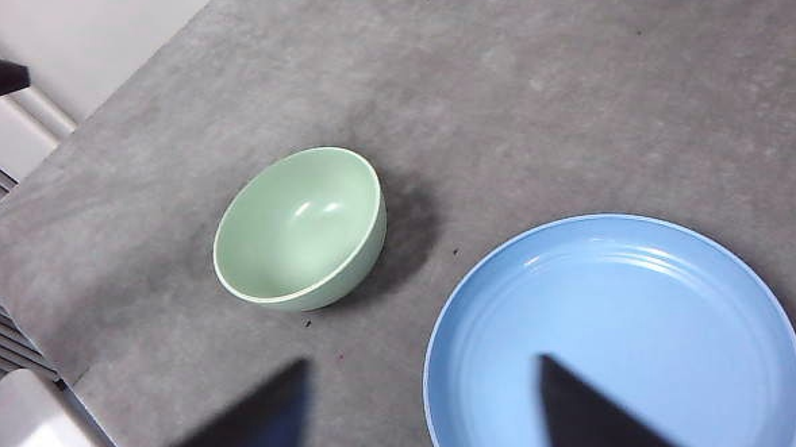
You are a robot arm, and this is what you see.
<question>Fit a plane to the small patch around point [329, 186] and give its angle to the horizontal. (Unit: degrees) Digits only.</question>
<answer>54</answer>
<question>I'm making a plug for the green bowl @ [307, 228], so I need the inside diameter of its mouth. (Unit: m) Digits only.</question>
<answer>0.137</answer>
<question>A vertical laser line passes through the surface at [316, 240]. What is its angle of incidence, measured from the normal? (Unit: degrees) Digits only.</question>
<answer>4</answer>
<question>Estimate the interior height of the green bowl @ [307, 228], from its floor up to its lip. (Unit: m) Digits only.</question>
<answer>0.053</answer>
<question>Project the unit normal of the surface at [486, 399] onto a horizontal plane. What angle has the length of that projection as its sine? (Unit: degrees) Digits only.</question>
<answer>12</answer>
